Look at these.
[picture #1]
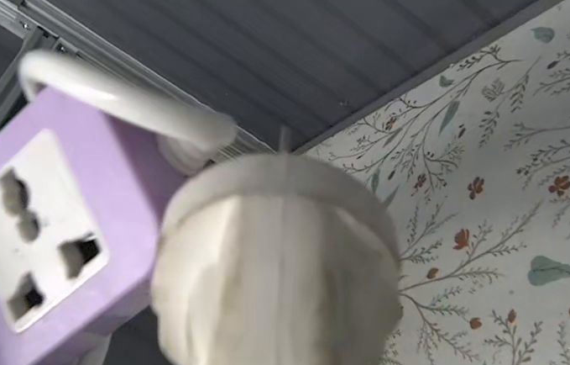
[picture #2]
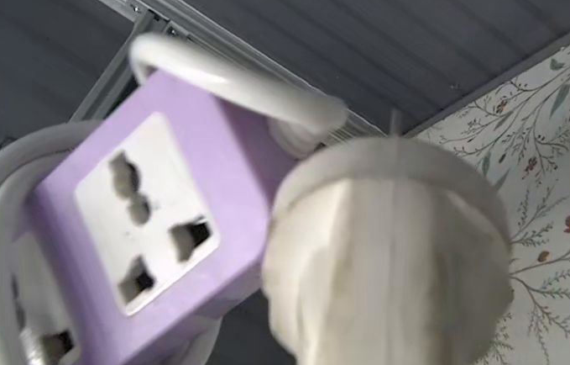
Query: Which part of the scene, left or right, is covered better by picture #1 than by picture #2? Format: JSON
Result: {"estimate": "right"}
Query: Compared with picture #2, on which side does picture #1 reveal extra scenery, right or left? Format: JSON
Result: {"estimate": "right"}
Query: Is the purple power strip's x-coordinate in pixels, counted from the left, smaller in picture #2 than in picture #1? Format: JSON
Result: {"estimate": "no"}
